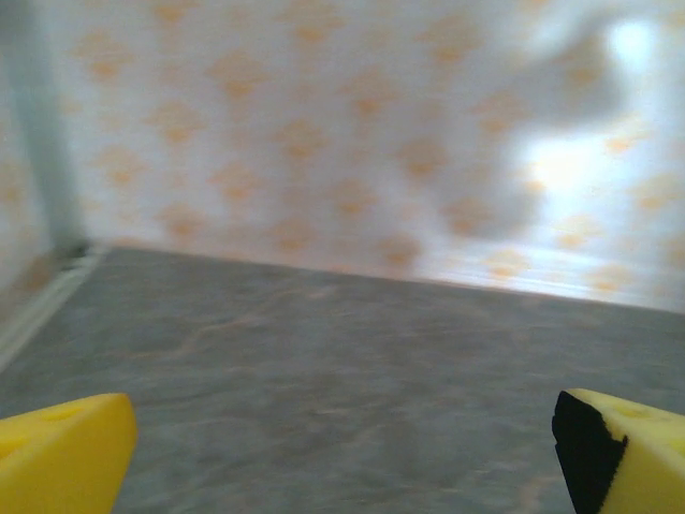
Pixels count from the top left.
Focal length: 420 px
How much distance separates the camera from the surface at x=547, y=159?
About 0.487 meters from the camera.

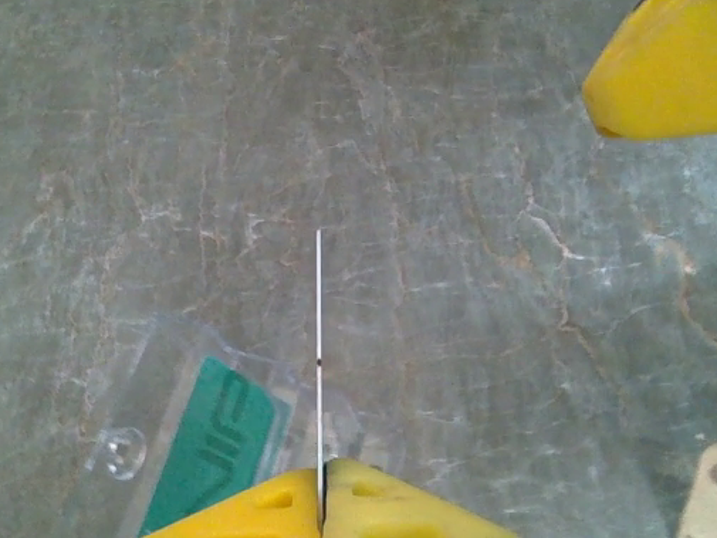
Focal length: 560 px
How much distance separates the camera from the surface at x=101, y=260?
About 0.343 meters from the camera.

